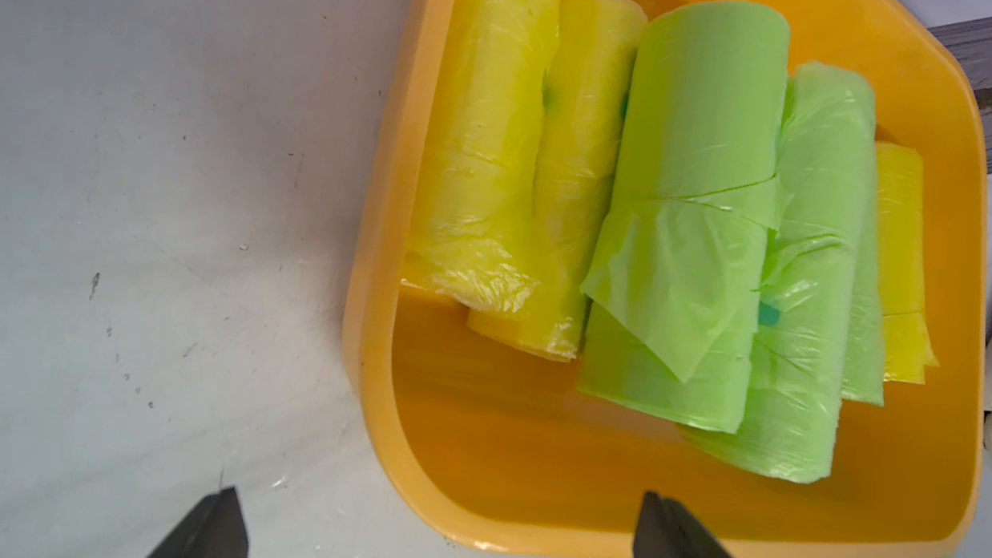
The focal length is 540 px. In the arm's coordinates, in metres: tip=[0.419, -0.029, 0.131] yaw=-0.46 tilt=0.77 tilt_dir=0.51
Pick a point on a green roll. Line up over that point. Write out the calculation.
Green roll: pixel (780, 442)
Spot straight below the gripper: (384, 470)
Offset right in the picture ≈ 0.134 m
Offset up in the picture ≈ -0.006 m (as if seen from straight overhead; perspective puts the point's pixel above the landing spot)
Picture right, in the arm's axes = (cos(yaw), sin(yaw)) = (cos(-0.46), sin(-0.46)) = (0.896, -0.444)
Picture up, in the arm's axes = (-sin(yaw), cos(yaw)) = (0.444, 0.896)
Move = offset right × picture right + offset up × picture up = 0.134 × (0.896, -0.444) + (-0.006) × (0.444, 0.896) = (0.117, -0.065) m
Target = tip + move = (0.419, -0.029) + (0.117, -0.065) = (0.536, -0.094) m
Length of the move = √(0.117² + (-0.065)²) = 0.134 m
Lined up to begin with (within 0.02 m)? 0.134 ≥ 0.02, so no
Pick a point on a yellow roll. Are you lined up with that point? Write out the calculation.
Yellow roll: pixel (598, 18)
Spot straight below the gripper: (384, 470)
Offset right in the picture ≈ 0.089 m
Offset up in the picture ≈ 0.138 m
Picture right, in the arm's axes = (cos(yaw), sin(yaw)) = (cos(-0.46), sin(-0.46)) = (0.896, -0.444)
Picture up, in the arm's axes = (-sin(yaw), cos(yaw)) = (0.444, 0.896)
Move = offset right × picture right + offset up × picture up = 0.089 × (0.896, -0.444) + 0.138 × (0.444, 0.896) = (0.141, 0.084) m
Target = tip + move = (0.419, -0.029) + (0.141, 0.084) = (0.560, 0.055) m
Length of the move = √(0.141² + 0.084²) = 0.164 m
Lined up (within 0.02 m)? 0.164 ≥ 0.02, so no
